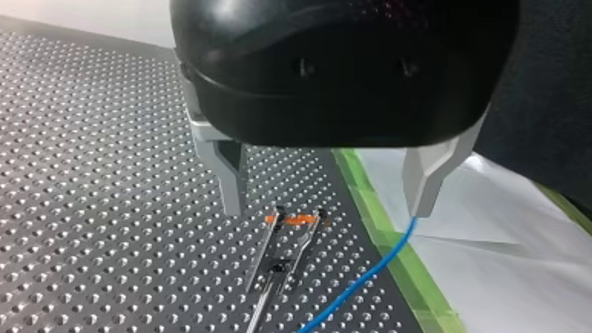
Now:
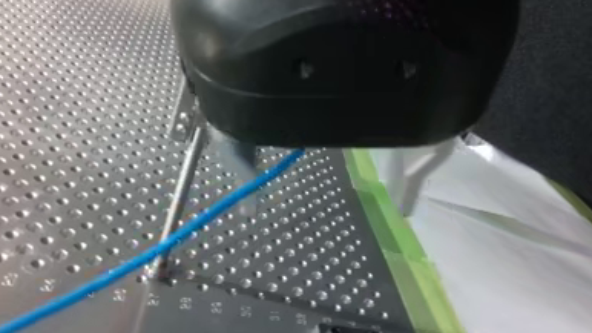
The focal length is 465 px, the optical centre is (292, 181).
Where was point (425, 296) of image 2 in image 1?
out of view
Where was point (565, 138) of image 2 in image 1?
[550, 146]
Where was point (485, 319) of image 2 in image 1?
out of view
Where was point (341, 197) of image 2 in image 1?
[365, 257]
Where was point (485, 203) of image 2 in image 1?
[488, 229]
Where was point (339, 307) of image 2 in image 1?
out of view
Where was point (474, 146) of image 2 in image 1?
[464, 159]
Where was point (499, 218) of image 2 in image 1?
[503, 244]
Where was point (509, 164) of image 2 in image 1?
[499, 173]
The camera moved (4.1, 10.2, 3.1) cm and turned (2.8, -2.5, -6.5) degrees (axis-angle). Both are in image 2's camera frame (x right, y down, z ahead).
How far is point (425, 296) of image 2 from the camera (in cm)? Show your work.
Same point in image 1: out of view, so can't triangulate
Depth ≈ 39.4 cm
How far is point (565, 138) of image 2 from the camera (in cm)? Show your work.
Same point in image 1: (550, 146)
Lens distortion: small
Corrected for the turn = (550, 146) rotated by (-2.8, 2.5, 6.5) degrees = (578, 199)
Parallax in y = 199 - 138 = 61 px
Pixels from centre = 199 - 181 = 18 px
Depth = (focal length · move down - pixels from centre · move ahead) / parallax = (465 · 10.2 - 18 · 3.1) / 61 = (4743 - 55.8) / 61 = 4687.2 / 61 = 76.8 cm
